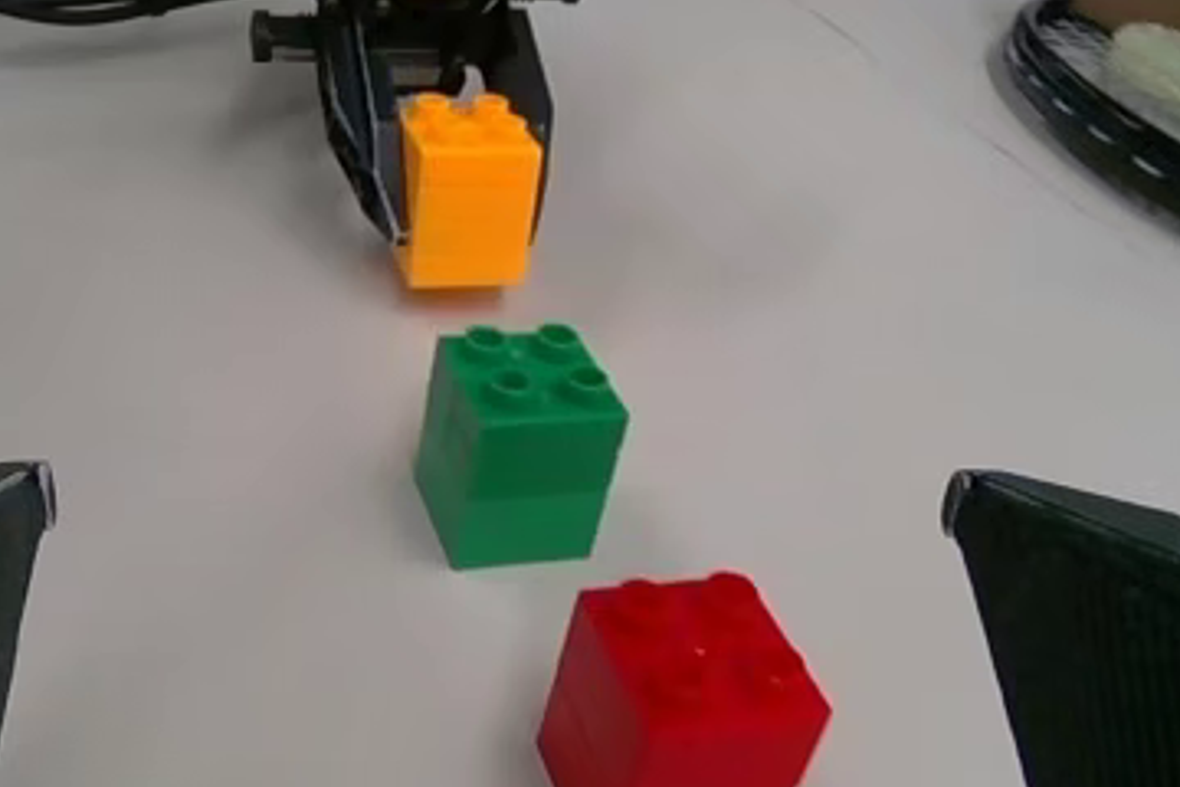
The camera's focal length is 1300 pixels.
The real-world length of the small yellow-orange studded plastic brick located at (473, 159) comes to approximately 45 millimetres.
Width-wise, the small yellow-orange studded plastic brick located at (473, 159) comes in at 31 millimetres.
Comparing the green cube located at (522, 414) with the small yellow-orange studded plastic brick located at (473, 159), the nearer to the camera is the green cube.
